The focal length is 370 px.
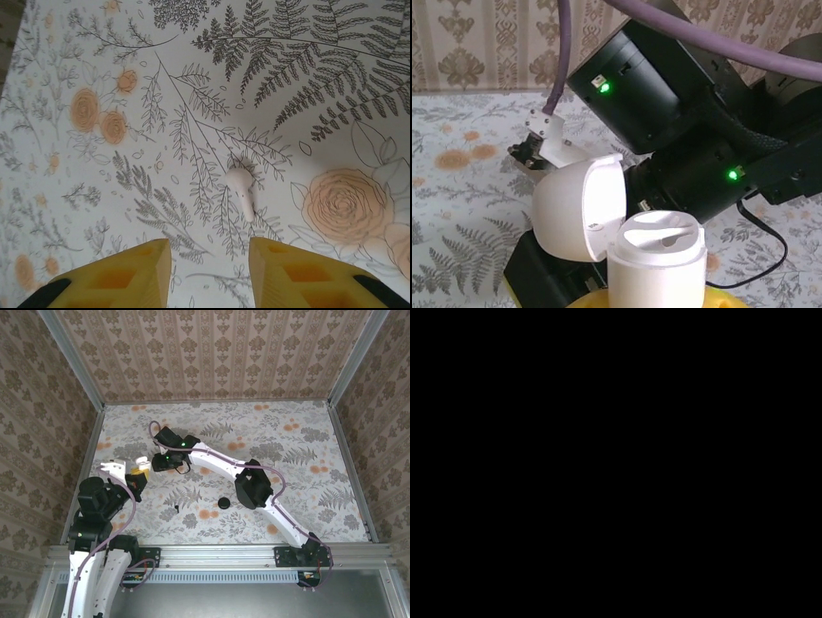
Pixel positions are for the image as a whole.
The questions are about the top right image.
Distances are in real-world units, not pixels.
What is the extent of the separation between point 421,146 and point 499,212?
0.518ft

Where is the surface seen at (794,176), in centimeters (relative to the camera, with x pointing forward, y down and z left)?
(17.1, 1.1, -8.6)

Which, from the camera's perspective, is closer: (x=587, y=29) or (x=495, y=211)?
(x=495, y=211)

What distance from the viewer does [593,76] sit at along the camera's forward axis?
190 mm

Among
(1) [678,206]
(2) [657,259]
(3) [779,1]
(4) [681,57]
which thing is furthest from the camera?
(3) [779,1]

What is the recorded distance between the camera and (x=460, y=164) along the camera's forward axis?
0.499 meters

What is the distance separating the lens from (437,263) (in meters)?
0.386

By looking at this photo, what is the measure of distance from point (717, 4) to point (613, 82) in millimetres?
616

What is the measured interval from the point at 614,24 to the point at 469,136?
12.51 inches

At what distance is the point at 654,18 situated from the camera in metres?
0.129

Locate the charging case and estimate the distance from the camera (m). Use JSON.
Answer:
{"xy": [658, 274], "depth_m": 0.067}

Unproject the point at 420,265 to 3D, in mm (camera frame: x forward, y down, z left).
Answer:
(382, 113, 199)

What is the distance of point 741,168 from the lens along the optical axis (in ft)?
0.634

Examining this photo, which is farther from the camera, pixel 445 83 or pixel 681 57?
pixel 445 83

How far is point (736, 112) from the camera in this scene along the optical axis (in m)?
0.185

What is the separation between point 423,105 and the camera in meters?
0.581

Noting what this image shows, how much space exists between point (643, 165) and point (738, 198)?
62 millimetres

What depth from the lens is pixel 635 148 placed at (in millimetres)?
209
